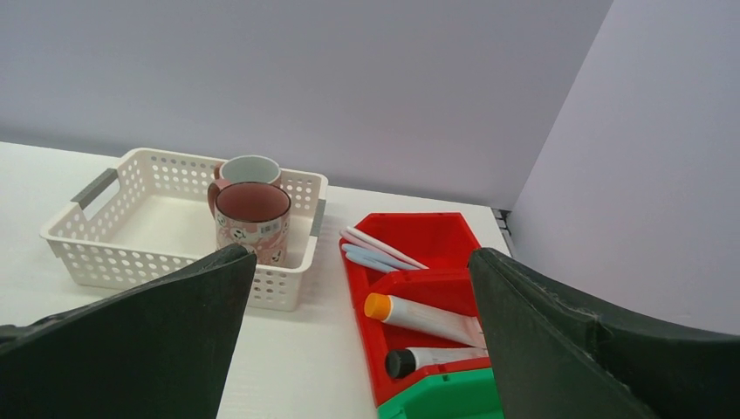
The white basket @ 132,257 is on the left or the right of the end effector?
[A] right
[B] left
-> B
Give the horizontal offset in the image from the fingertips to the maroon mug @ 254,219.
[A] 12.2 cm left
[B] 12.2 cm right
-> A
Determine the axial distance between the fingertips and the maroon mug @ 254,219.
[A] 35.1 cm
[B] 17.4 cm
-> B
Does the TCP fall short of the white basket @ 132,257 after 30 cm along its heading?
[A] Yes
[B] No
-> B
